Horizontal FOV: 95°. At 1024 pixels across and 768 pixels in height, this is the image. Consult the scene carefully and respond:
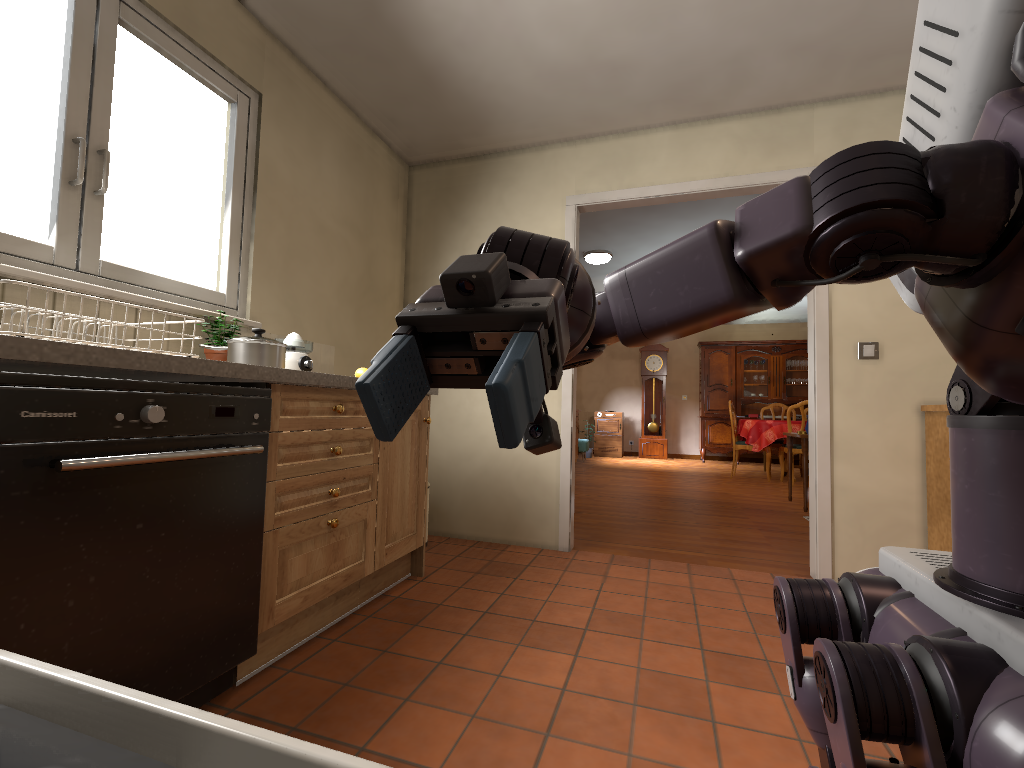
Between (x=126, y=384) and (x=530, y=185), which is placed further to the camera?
(x=530, y=185)

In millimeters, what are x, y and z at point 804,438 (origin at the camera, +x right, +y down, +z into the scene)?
(2522, 470, 4022)

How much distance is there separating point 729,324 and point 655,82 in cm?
689.4

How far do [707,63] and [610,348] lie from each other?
6.981m

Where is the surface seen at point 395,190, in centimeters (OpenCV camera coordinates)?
(-75.7, -125.7, 303.0)

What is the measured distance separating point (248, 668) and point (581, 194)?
2697 mm

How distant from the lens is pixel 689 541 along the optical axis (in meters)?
2.976

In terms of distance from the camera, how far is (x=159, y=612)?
41.37 inches

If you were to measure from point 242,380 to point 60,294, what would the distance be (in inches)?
23.99

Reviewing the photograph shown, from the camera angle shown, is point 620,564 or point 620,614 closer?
point 620,614

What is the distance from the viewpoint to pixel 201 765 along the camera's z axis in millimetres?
75

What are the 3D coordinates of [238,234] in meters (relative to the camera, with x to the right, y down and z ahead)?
(-1.140, -0.623, 1.945)

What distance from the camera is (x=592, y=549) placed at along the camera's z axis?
108.17 inches

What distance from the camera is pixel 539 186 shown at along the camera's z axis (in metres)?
2.881

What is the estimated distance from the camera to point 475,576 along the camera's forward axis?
2252mm

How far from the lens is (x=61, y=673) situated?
0.302 ft

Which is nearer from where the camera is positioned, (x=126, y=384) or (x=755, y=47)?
(x=126, y=384)

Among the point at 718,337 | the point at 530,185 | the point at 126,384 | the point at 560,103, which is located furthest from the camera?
the point at 718,337

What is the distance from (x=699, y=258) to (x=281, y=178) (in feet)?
7.207

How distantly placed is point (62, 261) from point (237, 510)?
0.929 metres

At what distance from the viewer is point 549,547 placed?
2724 mm

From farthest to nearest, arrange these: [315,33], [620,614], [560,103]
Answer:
1. [560,103]
2. [315,33]
3. [620,614]

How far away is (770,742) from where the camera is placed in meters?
1.157
